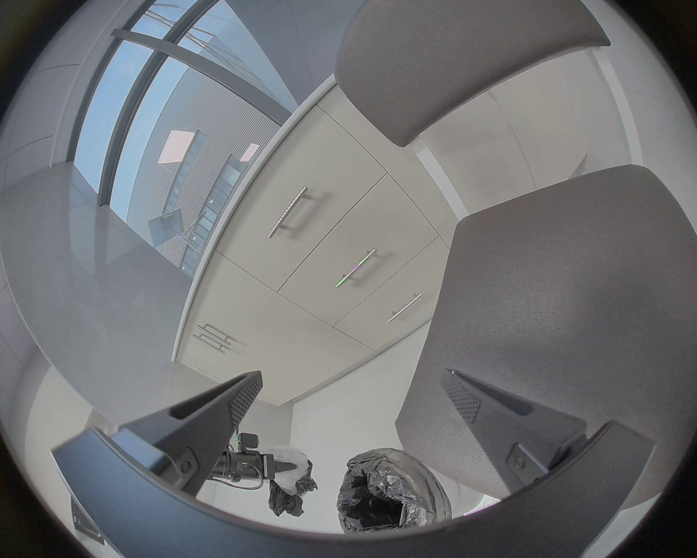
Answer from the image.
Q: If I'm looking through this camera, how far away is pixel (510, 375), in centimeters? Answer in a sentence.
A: From the viewpoint of this photo, pixel (510, 375) is 12.0cm away.
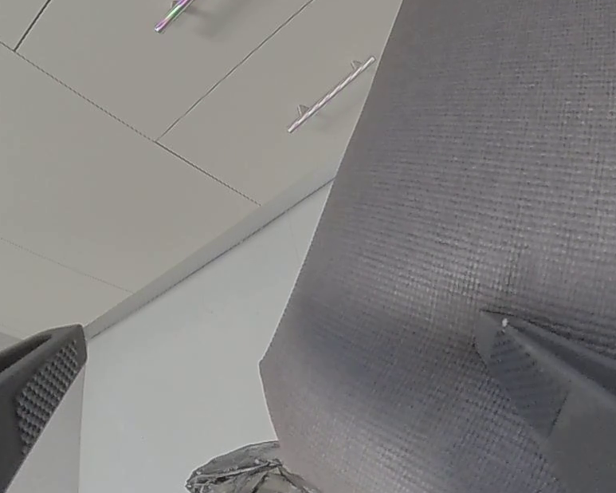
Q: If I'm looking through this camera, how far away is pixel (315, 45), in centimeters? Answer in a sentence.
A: From the viewpoint of this photo, pixel (315, 45) is 46.4cm away.
